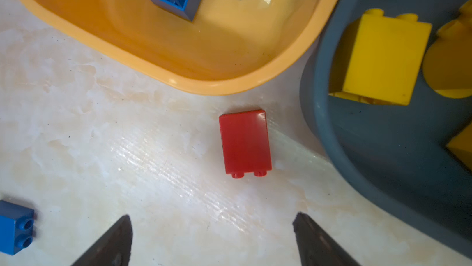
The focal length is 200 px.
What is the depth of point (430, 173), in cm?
12.6
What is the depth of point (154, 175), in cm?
16.1
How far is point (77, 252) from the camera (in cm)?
17.8
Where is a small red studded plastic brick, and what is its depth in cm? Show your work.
Location: (244, 133)
Endpoints: (222, 148), (268, 142)
Size in the image = √((268 - 222)² + (148 - 142)²) = 46 px
Physical size ≈ 3.1 cm
Depth = focal length × physical size / size in the image = 200 × 3.1 / 46 = 13.5 cm
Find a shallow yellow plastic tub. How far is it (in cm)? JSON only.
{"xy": [219, 55], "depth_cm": 14.3}
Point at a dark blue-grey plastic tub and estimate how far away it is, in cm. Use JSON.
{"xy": [384, 144], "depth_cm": 13.0}
